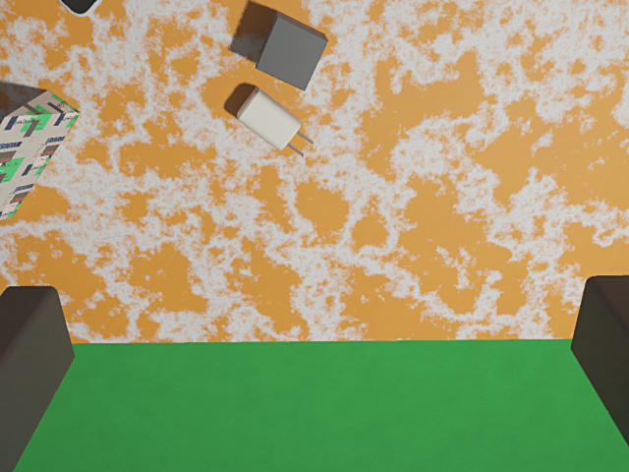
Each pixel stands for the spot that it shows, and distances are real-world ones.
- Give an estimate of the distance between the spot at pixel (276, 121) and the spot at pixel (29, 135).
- ~0.18 metres
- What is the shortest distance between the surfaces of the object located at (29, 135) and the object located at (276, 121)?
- ~0.12 metres
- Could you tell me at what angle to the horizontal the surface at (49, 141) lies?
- ~71°
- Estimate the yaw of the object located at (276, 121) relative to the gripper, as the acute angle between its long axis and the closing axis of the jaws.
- ~40°
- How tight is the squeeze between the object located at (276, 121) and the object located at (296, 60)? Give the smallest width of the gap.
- ~0.02 metres
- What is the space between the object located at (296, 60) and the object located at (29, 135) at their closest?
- ~0.14 metres
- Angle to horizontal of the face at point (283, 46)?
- ~0°
